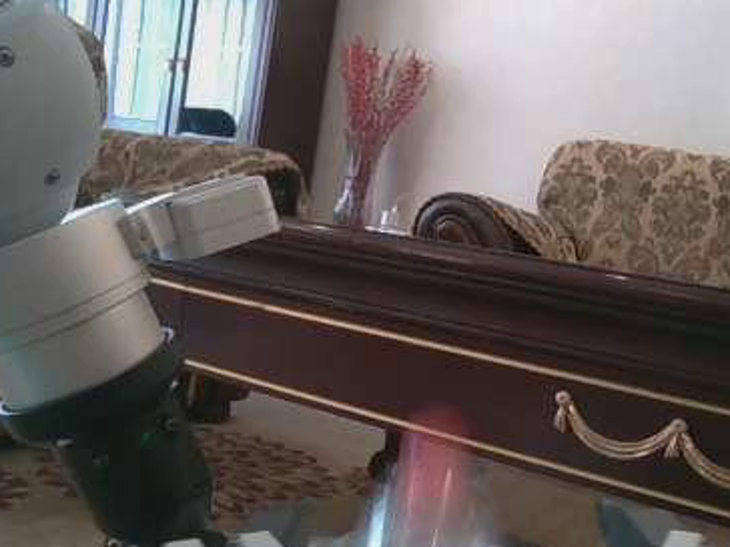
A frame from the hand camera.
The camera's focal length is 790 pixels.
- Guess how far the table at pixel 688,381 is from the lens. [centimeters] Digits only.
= 69.1
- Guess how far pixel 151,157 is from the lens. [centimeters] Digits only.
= 198.9
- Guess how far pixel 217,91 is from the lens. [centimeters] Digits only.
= 341.8
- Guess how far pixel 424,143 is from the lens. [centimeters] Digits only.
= 327.5
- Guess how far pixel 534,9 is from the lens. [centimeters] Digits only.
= 306.4
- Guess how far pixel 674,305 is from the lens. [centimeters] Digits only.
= 67.3
